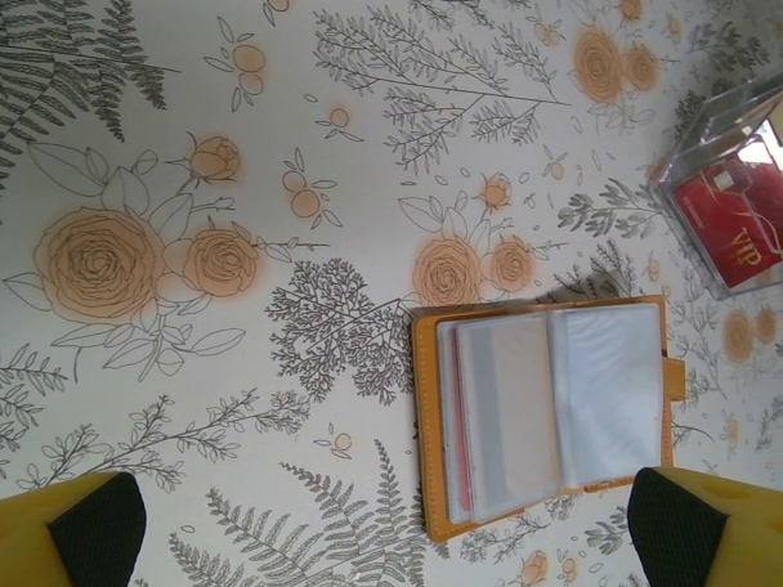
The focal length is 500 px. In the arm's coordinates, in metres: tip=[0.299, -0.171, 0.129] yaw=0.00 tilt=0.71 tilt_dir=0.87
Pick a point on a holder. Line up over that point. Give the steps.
Holder: at (545, 412)
Where the gripper would land: (239, 416)
Offset right in the image ≈ 0.151 m
Offset up in the image ≈ -0.009 m
Image right, in the arm's axes = (cos(yaw), sin(yaw)) = (cos(0.00), sin(0.00)) = (1.000, 0.000)
Image up, in the arm's axes = (-sin(yaw), cos(yaw)) = (0.000, 1.000)
Move = offset right × image right + offset up × image up = 0.151 × (1.000, 0.000) + (-0.009) × (0.000, 1.000) = (0.151, -0.009) m
Goal = tip + move = (0.299, -0.171) + (0.151, -0.009) = (0.450, -0.180) m
Distance to move = √(0.151² + (-0.009)²) = 0.151 m
Lined up already (within 0.02 m)? 0.151 ≥ 0.02, so no
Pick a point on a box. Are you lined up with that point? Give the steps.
Box: at (725, 166)
Where the gripper would land: (239, 416)
Offset right in the image ≈ 0.283 m
Offset up in the image ≈ 0.132 m
Image right, in the arm's axes = (cos(yaw), sin(yaw)) = (cos(0.00), sin(0.00)) = (1.000, 0.000)
Image up, in the arm's axes = (-sin(yaw), cos(yaw)) = (0.000, 1.000)
Move = offset right × image right + offset up × image up = 0.283 × (1.000, 0.000) + 0.132 × (0.000, 1.000) = (0.283, 0.132) m
Goal = tip + move = (0.299, -0.171) + (0.283, 0.132) = (0.582, -0.039) m
Distance to move = √(0.283² + 0.132²) = 0.312 m
Lined up (within 0.02 m)? 0.312 ≥ 0.02, so no
